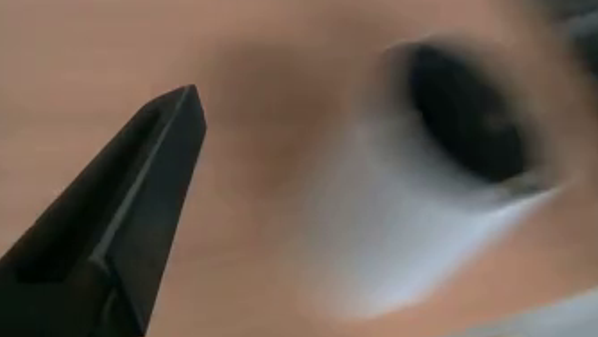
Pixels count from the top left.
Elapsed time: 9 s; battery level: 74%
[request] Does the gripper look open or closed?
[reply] It looks closed
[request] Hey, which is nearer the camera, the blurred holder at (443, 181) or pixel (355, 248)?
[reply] the blurred holder at (443, 181)
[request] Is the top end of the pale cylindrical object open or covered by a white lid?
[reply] Not covered by a white lid; it looks open and dark
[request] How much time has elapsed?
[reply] 9 seconds have elapsed.
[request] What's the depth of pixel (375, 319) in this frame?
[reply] 0.523 m
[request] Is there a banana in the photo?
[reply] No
